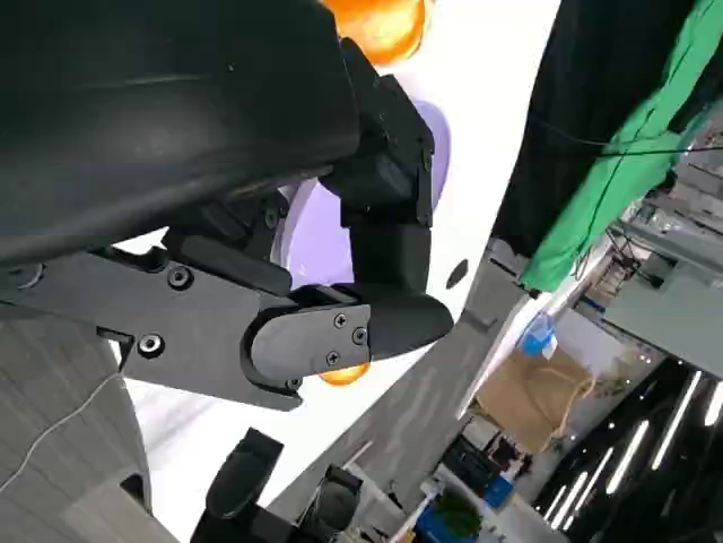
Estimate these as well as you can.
How much depth separates the spot at [685, 272] from the spot at [390, 425]? Answer: around 7.4 feet
Determine the distance from the spot at [496, 479] to the spot at [641, 80]. Answer: around 21.1 feet
Please tell me whether the spot at [571, 373] or the spot at [574, 41] is farther from the camera. Answer: the spot at [571, 373]
